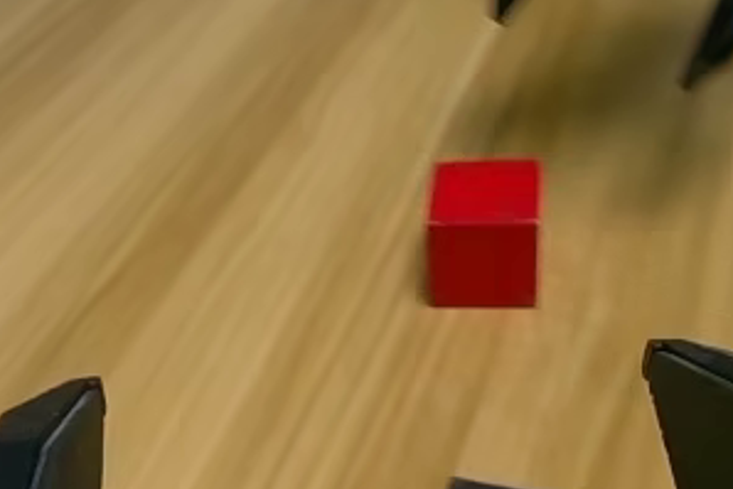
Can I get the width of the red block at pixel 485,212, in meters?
Just about 0.037 m.
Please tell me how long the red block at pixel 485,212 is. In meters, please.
0.054 m end to end.
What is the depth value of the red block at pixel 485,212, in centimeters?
34.1 cm, roughly.
